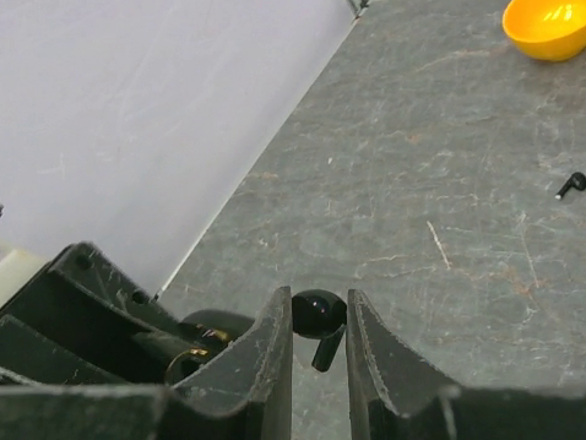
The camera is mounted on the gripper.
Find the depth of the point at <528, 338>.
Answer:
Around 39.9 cm.
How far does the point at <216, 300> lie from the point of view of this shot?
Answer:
Around 65.8 cm.
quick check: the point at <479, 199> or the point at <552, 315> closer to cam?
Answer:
The point at <552, 315>.
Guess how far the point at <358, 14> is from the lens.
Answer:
Around 90.5 cm.
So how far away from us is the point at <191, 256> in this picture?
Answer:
Around 74.6 cm.
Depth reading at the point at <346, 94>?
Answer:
Around 74.3 cm.
